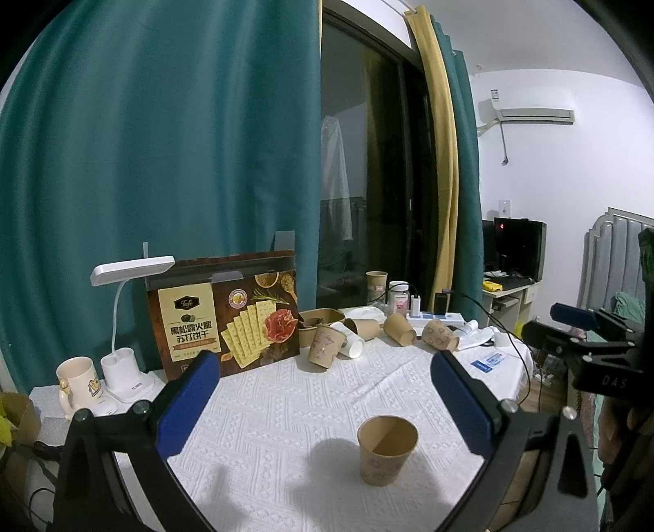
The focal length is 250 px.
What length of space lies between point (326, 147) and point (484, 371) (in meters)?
1.612

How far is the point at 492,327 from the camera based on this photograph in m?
0.625

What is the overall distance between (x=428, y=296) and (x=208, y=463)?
1.189 metres

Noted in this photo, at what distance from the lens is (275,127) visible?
553mm

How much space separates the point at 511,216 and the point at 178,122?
2.323 metres

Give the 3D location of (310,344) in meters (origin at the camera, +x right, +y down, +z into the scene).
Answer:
(-0.037, 0.175, 0.660)

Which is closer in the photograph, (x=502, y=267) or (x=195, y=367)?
(x=195, y=367)

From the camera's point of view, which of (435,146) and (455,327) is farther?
(435,146)

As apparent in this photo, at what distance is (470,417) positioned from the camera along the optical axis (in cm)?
6.9

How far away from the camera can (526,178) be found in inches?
58.92

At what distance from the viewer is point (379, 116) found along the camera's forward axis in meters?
1.284

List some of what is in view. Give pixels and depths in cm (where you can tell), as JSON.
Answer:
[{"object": "brown paper cup", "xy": [386, 450], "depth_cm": 28.6}, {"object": "mug", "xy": [78, 380]}, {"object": "white tablecloth", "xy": [286, 409], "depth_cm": 41.4}]

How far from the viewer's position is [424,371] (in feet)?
1.689

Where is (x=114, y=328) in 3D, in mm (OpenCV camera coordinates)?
(-430, 100, 376)

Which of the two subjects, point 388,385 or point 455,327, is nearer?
point 388,385

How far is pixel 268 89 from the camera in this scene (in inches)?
20.23

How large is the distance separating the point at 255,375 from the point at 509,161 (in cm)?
245.7

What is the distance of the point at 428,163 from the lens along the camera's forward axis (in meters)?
1.155
